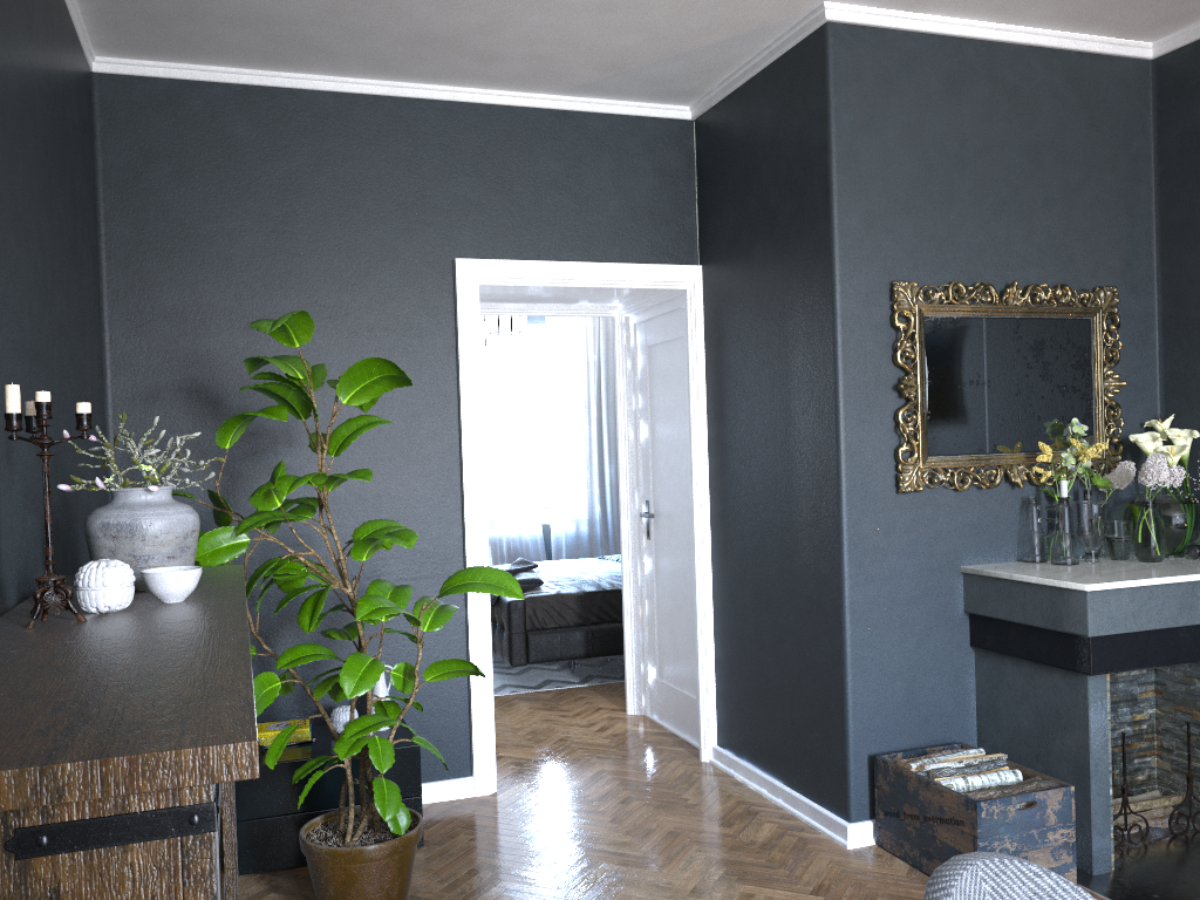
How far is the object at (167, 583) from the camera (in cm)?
208.1
